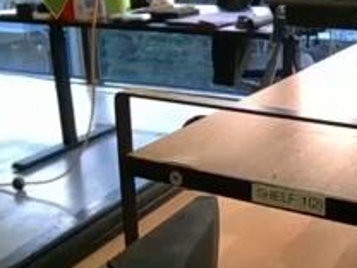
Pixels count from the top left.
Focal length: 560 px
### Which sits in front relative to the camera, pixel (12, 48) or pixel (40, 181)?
pixel (40, 181)

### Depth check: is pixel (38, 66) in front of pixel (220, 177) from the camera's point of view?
no

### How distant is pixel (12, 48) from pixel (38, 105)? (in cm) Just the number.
106

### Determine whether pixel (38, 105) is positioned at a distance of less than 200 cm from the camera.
no

